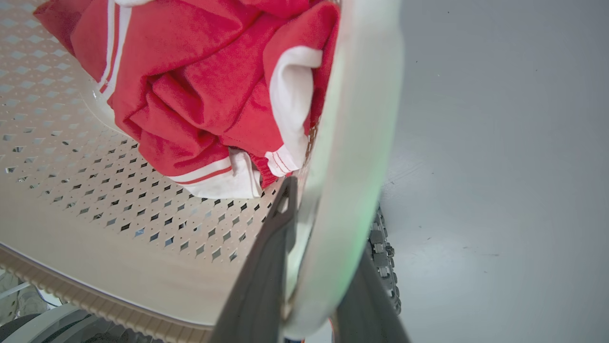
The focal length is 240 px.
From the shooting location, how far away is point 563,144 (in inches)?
11.16
